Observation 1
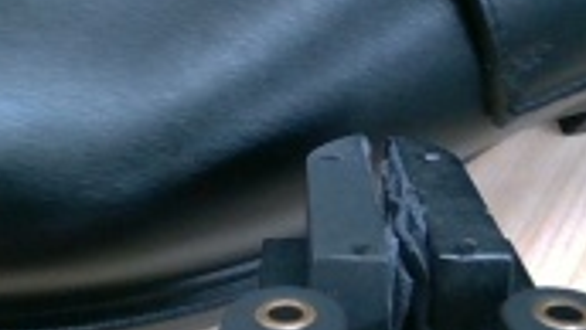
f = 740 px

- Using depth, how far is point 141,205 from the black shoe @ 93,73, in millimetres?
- roughly 22 mm
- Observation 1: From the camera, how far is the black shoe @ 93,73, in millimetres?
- Its depth is about 111 mm.
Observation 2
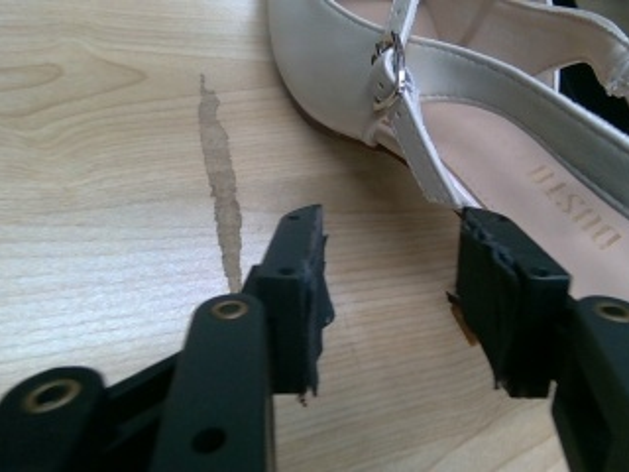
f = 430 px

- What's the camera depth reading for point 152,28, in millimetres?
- I'd say 160 mm.
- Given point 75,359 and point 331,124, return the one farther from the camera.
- My answer is point 331,124.
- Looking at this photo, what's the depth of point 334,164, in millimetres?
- Approximately 161 mm.
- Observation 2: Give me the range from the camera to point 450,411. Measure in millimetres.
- Depth: 140 mm.
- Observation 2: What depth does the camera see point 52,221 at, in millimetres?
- Close to 129 mm.
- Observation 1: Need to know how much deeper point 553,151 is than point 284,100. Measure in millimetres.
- 81 mm farther.
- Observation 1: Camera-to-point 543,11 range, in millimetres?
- Somewhere near 139 mm.
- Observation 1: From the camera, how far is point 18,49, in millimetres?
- Approximately 103 mm.
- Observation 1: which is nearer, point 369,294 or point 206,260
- Point 369,294.
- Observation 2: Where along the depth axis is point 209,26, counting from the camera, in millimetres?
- 167 mm or so.
